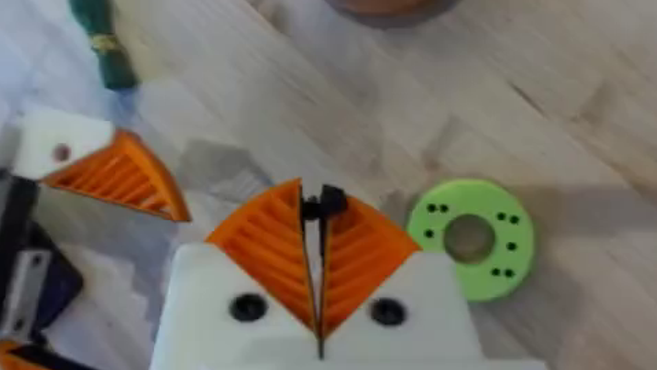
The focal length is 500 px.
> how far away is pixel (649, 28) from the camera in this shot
36.3 cm.
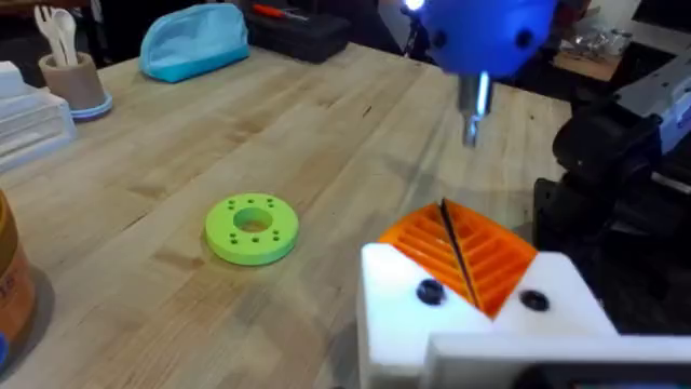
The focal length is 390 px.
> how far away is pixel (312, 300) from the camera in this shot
34.3 cm.
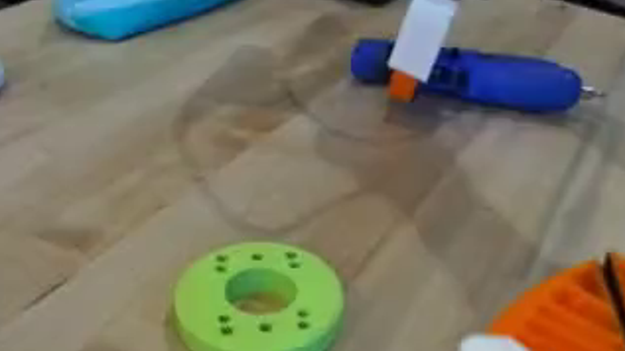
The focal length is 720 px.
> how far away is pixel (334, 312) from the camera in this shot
37.9 cm.
